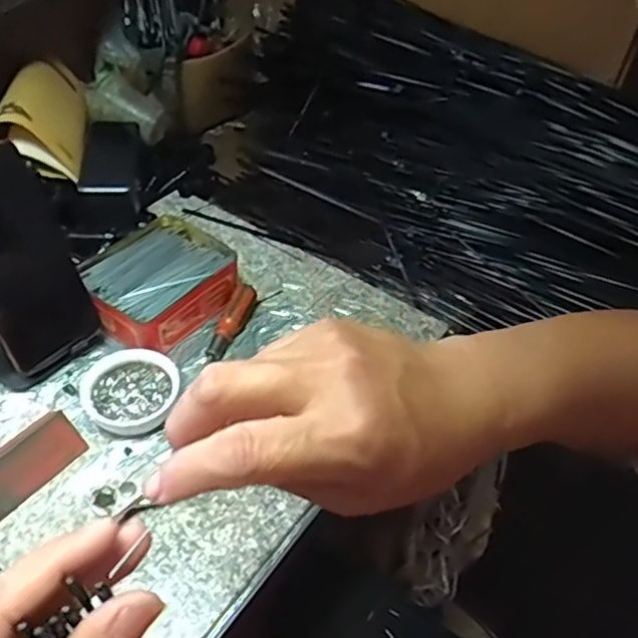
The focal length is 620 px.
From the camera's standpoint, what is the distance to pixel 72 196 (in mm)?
607

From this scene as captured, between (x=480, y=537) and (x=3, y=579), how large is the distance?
935 mm

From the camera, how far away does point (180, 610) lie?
398 mm

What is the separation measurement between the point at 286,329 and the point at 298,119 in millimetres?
278

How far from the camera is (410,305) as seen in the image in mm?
616

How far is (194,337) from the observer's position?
558mm

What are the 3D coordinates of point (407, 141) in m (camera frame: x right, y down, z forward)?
(0.097, -0.194, 0.682)

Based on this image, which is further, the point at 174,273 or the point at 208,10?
the point at 208,10

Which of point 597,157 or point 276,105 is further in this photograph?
point 276,105

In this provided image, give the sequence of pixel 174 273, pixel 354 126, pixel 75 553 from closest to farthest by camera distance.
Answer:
pixel 75 553 < pixel 174 273 < pixel 354 126

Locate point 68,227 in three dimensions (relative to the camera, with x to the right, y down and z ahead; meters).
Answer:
(-0.251, -0.092, 0.625)

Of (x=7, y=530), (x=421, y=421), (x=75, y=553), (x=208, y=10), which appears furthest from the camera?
(x=208, y=10)

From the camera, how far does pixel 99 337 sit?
1.815 feet

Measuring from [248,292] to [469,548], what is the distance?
0.66 metres

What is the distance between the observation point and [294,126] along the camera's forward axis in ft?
2.37

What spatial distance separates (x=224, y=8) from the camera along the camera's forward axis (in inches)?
35.56

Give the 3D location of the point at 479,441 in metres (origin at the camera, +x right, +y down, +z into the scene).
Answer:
(0.063, 0.048, 0.244)

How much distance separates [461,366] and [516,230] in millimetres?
403

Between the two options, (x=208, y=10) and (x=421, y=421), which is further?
(x=208, y=10)

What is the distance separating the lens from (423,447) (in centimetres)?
22.3

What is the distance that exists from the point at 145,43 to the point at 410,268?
0.43 meters

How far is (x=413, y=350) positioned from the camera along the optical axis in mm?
249

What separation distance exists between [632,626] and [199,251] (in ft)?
2.56
